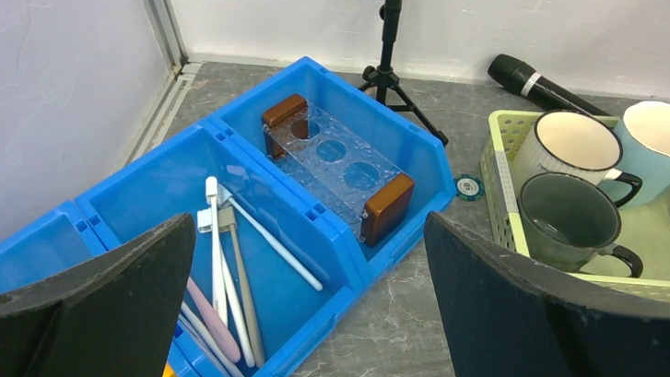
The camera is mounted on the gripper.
Looking down the gripper's axis, the fingertips are behind the pink toothbrush by 4.4 cm.
The lateral correction needed for the pink toothbrush is to the left.
Distance from the fingertips to the blue bin at (56, 241): 32.9 cm.
